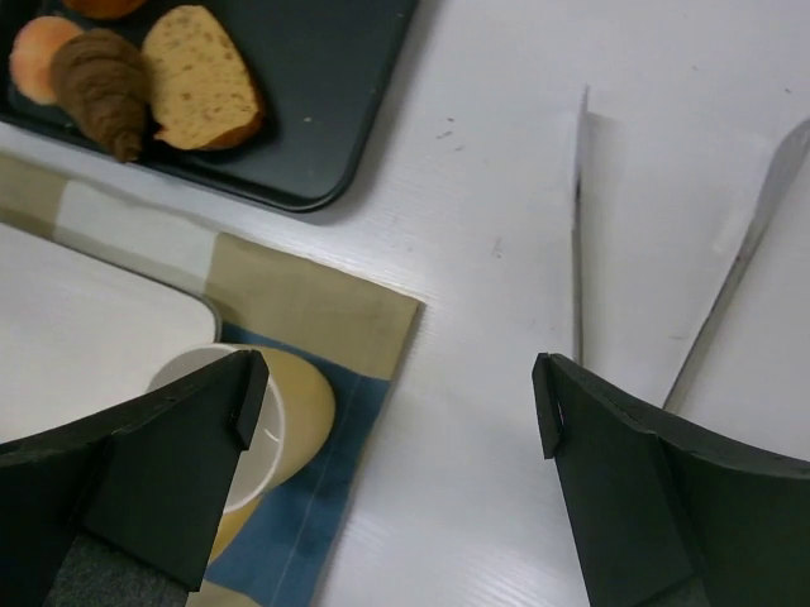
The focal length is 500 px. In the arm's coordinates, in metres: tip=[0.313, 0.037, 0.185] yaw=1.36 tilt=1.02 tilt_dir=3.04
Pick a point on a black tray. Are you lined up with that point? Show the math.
Black tray: pixel (319, 56)
Going straight down, the gripper lands at: (456, 366)
Offset right in the picture ≈ -0.097 m
Offset up in the picture ≈ 0.224 m
Picture right, in the arm's axes = (cos(yaw), sin(yaw)) = (cos(1.36), sin(1.36)) = (0.209, 0.978)
Picture up, in the arm's axes = (-sin(yaw), cos(yaw)) = (-0.978, 0.209)
Move = offset right · picture right + offset up · picture up = -0.097 · (0.209, 0.978) + 0.224 · (-0.978, 0.209) = (-0.239, -0.048) m
Target = tip + move = (0.313, 0.037) + (-0.239, -0.048) = (0.074, -0.011) m
Distance to move = √((-0.239)² + (-0.048)²) = 0.244 m
Lined up (within 0.02 m)? 0.244 ≥ 0.02, so no
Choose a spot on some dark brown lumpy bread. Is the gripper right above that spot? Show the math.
Dark brown lumpy bread: pixel (99, 81)
Going straight down, the gripper lands at: (456, 366)
Offset right in the picture ≈ -0.225 m
Offset up in the picture ≈ 0.184 m
Picture right, in the arm's axes = (cos(yaw), sin(yaw)) = (cos(1.36), sin(1.36)) = (0.209, 0.978)
Picture up, in the arm's axes = (-sin(yaw), cos(yaw)) = (-0.978, 0.209)
Move = offset right · picture right + offset up · picture up = -0.225 · (0.209, 0.978) + 0.184 · (-0.978, 0.209) = (-0.227, -0.182) m
Target = tip + move = (0.313, 0.037) + (-0.227, -0.182) = (0.086, -0.145) m
Distance to move = √((-0.227)² + (-0.182)²) = 0.291 m
Lined up (within 0.02 m)? 0.291 ≥ 0.02, so no
